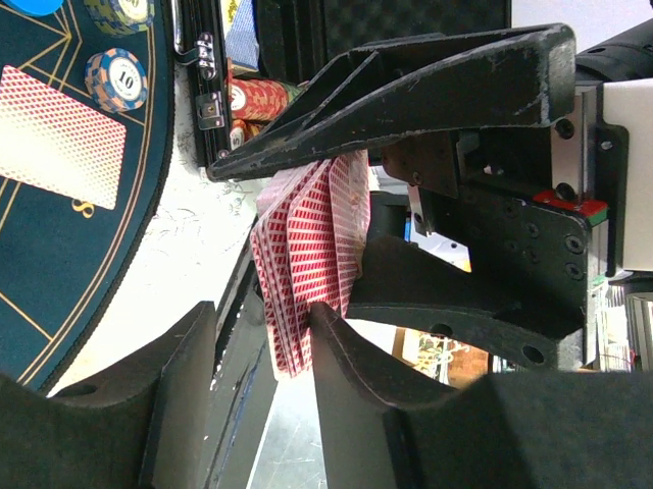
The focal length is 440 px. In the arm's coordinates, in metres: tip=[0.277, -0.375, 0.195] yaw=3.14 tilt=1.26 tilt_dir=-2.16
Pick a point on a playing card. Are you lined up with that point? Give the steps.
Playing card: at (56, 143)
Going straight down, the gripper lands at: (264, 304)
Offset right in the picture ≈ 0.037 m (measured in the arm's xy plane; from this camera angle, the point appears left of the landing spot)
Offset up in the picture ≈ 0.089 m
Picture right, in the arm's axes = (cos(yaw), sin(yaw)) = (cos(3.14), sin(3.14)) = (-1.000, 0.002)
Picture up, in the arm's axes = (-sin(yaw), cos(yaw)) = (-0.002, -1.000)
Move = offset right * picture right + offset up * picture up = 0.037 * (-1.000, 0.002) + 0.089 * (-0.002, -1.000) = (-0.037, -0.089) m
Goal = tip + move = (0.277, -0.375) + (-0.037, -0.089) = (0.240, -0.464) m
Length of the move = sqrt((-0.037)^2 + (-0.089)^2) = 0.096 m
Lined up (within 0.02 m)? 0.096 >= 0.02, so no
